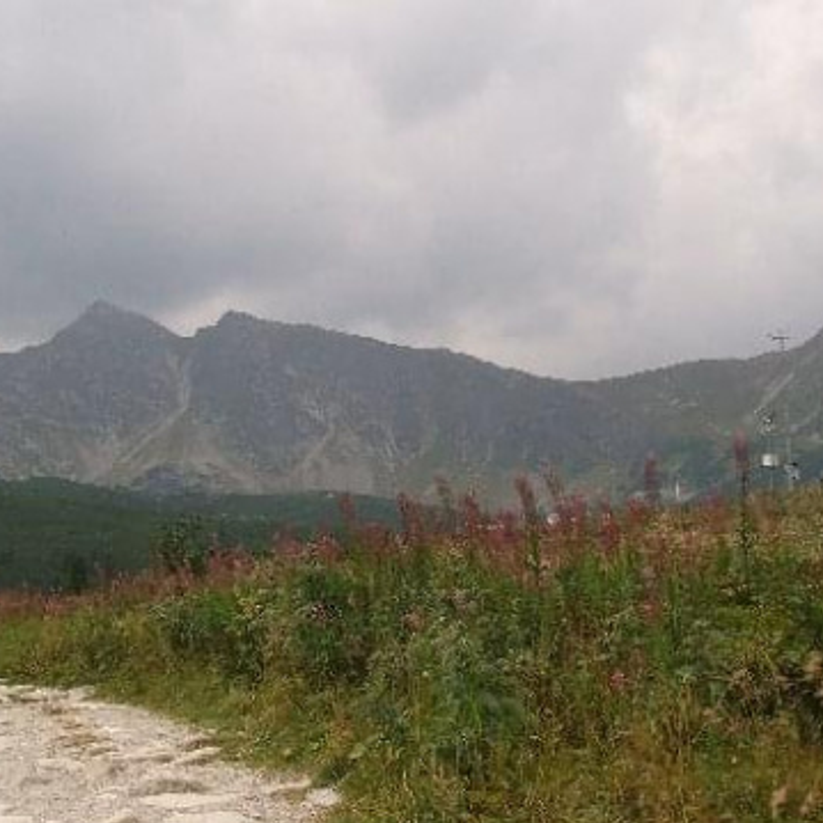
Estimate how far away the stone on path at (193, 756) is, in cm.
907.0
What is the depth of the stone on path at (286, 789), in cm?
772.7
